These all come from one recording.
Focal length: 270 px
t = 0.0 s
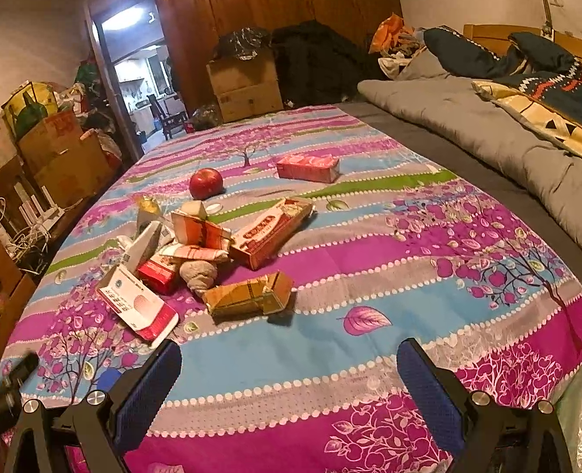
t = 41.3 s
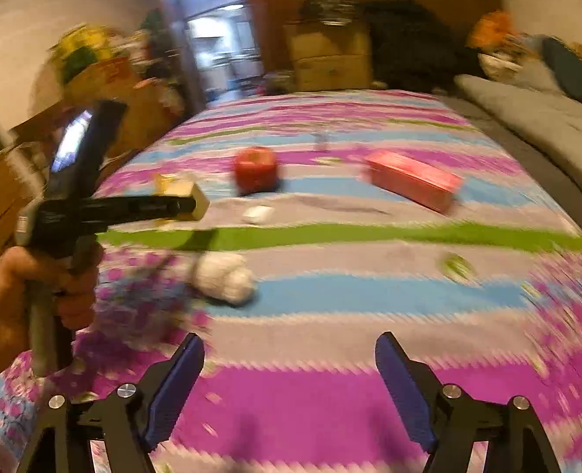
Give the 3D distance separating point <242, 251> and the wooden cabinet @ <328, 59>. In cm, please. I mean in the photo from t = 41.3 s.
about 141.7 cm
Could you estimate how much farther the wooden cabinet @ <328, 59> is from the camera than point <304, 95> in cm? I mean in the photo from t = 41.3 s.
about 28.8 cm
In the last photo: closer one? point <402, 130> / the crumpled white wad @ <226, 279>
the crumpled white wad @ <226, 279>
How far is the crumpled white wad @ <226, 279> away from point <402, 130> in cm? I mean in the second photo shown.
about 52.4 cm
